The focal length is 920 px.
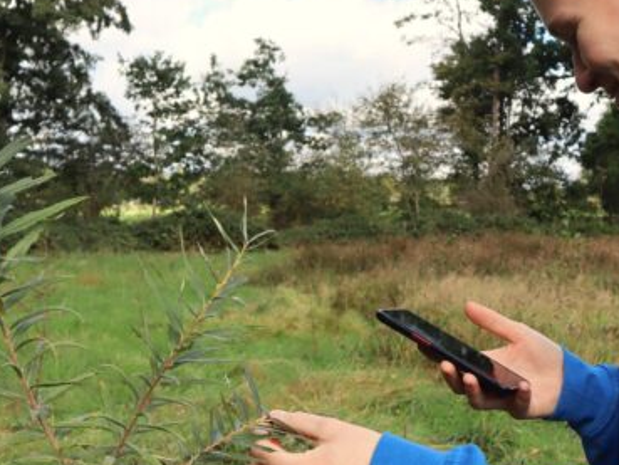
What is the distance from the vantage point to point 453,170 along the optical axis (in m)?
27.2

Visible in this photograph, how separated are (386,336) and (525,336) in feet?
21.6

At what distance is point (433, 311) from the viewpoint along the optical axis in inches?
349

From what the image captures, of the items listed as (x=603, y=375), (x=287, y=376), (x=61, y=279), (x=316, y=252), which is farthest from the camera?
(x=316, y=252)

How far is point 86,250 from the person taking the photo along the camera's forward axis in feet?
69.7

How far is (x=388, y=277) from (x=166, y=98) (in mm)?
19057

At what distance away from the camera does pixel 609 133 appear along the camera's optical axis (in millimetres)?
27469

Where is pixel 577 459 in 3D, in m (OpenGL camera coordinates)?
(1.45, -1.22, -4.95)

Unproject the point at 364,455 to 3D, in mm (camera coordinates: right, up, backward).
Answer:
(59, -237, -986)

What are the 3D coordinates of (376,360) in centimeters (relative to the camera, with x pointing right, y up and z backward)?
(56, -106, -766)

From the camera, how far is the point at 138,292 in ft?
39.0

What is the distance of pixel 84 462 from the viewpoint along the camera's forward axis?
3.48 ft

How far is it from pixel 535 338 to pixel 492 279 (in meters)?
10.1

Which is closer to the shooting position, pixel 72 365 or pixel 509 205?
pixel 72 365

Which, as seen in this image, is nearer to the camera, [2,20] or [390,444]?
[390,444]

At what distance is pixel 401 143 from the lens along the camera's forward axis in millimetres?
26606

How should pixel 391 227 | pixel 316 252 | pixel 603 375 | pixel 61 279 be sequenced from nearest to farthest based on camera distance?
1. pixel 61 279
2. pixel 603 375
3. pixel 316 252
4. pixel 391 227

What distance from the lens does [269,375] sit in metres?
7.13

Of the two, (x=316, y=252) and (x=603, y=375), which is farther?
(x=316, y=252)

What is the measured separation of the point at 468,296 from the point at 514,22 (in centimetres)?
2220

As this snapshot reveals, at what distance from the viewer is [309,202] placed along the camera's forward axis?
86.5ft

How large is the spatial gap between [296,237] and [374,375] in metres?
15.7

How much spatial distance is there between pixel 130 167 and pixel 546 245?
1560cm
